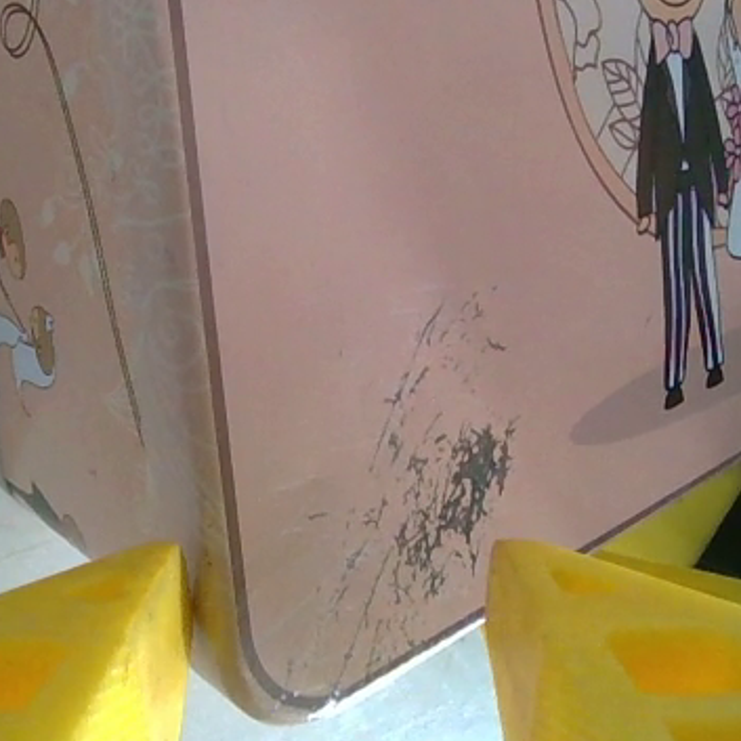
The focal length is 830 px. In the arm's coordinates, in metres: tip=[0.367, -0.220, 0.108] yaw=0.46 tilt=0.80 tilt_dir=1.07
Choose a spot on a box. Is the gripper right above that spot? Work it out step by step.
Box: at (443, 141)
Going straight down, the gripper lands at: (316, 575)
Error right in the picture: about 0.020 m
Error up in the picture: about 0.052 m
Picture right, in the arm's axes = (cos(yaw), sin(yaw)) = (cos(0.46), sin(0.46)) = (0.896, 0.444)
Picture up, in the arm's axes = (-sin(yaw), cos(yaw)) = (-0.444, 0.896)
Move = error right * picture right + error up * picture up = 0.020 * (0.896, 0.444) + 0.052 * (-0.444, 0.896) = (-0.005, 0.055) m
New position = tip + move = (0.367, -0.220) + (-0.005, 0.055) = (0.362, -0.165) m
Length of the move = sqrt((-0.005)^2 + 0.055^2) = 0.055 m
Lined up (within 0.02 m)? 0.055 >= 0.02, so no
